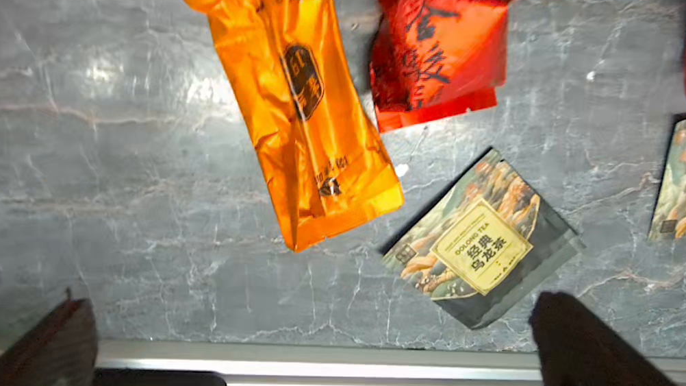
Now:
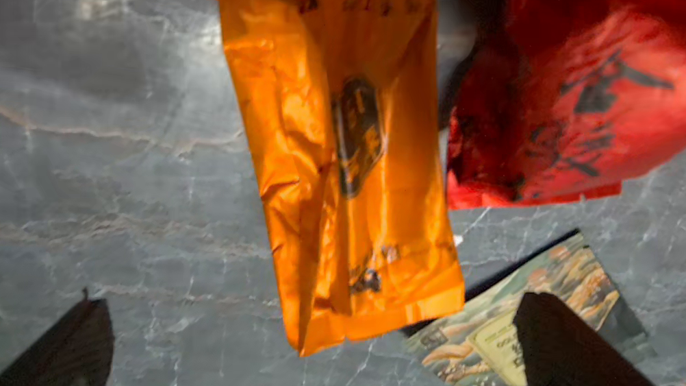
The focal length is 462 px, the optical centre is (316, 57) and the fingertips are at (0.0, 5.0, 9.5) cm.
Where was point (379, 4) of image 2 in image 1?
out of view
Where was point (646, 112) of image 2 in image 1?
[453, 33]
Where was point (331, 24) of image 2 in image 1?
[273, 14]
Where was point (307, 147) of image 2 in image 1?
[279, 105]
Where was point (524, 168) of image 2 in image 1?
[407, 85]
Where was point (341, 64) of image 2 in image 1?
[283, 37]
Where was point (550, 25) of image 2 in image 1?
out of view
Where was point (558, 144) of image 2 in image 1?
[416, 63]
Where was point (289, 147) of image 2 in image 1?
[267, 106]
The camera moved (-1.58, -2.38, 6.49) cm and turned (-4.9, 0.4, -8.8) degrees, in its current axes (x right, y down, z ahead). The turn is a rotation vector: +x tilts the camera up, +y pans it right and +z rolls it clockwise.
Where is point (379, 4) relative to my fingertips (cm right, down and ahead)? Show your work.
Same point in image 1: out of view, so can't triangulate
Estimated depth ~ 8.8 cm
Right of the camera = (x - centre x) * depth / focal length = (379 - 316) * 8.8 / 462 = 1.2 cm
Down from the camera = (y - centre y) * depth / focal length = (4 - 57) * 8.8 / 462 = -1.0 cm
From the fingertips = (right, down, depth) - fingertips = (1.2, -1.0, 8.8) - (0.0, 5.0, 9.5) = (1.2, -6.0, -0.7) cm
Would the fingertips close on that exact spot? no
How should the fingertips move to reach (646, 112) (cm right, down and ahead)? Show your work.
Same point in image 1: (453, 33)
Lens distortion: small
Without the rotation = (453, 33) rotated by (4.9, -0.4, 8.8) degrees = (455, 15)
Disparity in x = 455 - 646 = -191 px
Pixels from centre = 455 - 316 = 139 px
Depth = (focal length * move right - pixels from centre * move ahead) / disparity = (462 * (-1.58) - 139 * 6.49) / (-191) = (-729.96 - 902.11) / (-191) = -1632.07 / (-191) = 8.5 cm
Right of the camera = (x - centre x) * depth / focal length = (646 - 316) * 8.5 / 462 = 6.1 cm
Down from the camera = (y - centre y) * depth / focal length = (112 - 57) * 8.5 / 462 = 1.0 cm
From the fingertips = (right, down, depth) - fingertips = (6.1, 1.0, 8.5) - (0.0, 5.0, 9.5) = (6.1, -4.0, -1.0) cm
Would the fingertips close on that exact spot? no
